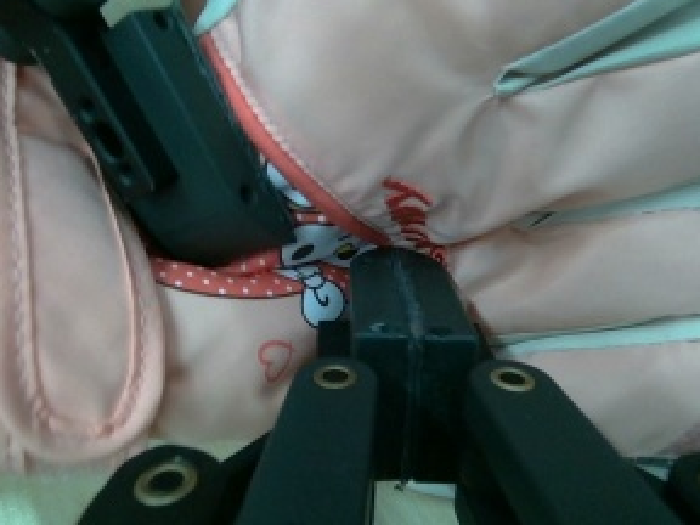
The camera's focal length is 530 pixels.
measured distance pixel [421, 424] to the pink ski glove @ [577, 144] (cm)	6.5
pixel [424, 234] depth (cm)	10.0
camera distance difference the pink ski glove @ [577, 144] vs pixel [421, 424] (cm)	2.6
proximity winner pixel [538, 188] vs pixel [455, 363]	pixel [455, 363]
